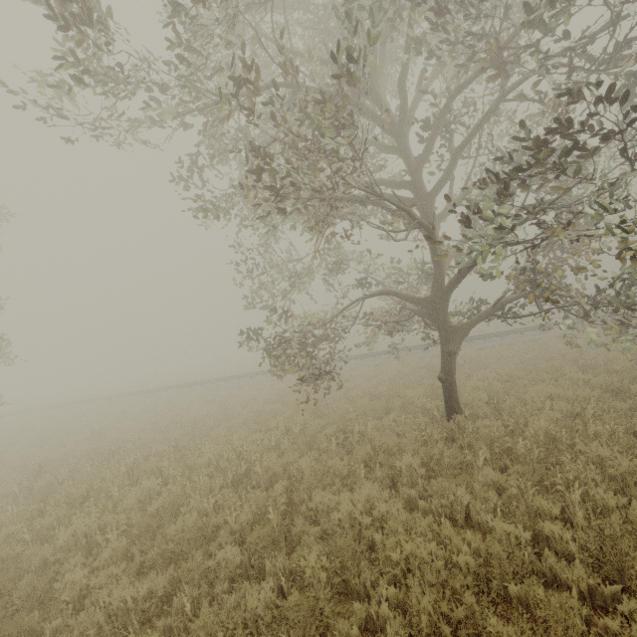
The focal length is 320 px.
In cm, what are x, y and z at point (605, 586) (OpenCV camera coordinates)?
(334, 312, 370)

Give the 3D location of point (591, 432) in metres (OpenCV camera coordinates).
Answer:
(5.56, 2.32, 6.48)

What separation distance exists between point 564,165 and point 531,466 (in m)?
5.21

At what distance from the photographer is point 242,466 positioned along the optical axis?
7.69m

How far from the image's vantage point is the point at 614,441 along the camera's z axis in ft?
19.5

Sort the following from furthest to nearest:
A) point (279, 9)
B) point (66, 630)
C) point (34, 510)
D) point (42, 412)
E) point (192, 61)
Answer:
point (42, 412)
point (192, 61)
point (279, 9)
point (34, 510)
point (66, 630)

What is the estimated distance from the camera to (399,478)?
6.49 m

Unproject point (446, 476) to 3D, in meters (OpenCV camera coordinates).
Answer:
(2.56, 3.16, 6.39)

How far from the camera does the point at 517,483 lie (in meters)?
4.90

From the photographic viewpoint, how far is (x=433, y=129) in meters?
8.28

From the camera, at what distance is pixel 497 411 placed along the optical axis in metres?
8.52

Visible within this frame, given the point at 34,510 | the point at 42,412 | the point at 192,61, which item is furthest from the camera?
the point at 42,412

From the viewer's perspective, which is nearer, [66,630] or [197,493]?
[66,630]

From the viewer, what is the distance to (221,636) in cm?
336

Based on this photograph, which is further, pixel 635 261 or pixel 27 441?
pixel 27 441

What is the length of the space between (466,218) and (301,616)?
5765 mm

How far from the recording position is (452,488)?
5.46 metres

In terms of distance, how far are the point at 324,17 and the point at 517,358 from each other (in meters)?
15.3

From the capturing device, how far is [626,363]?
10.4 meters

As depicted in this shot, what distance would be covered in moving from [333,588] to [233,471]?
4242 mm

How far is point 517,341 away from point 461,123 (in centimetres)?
1625

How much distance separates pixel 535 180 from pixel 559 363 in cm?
735

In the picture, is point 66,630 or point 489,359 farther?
point 489,359
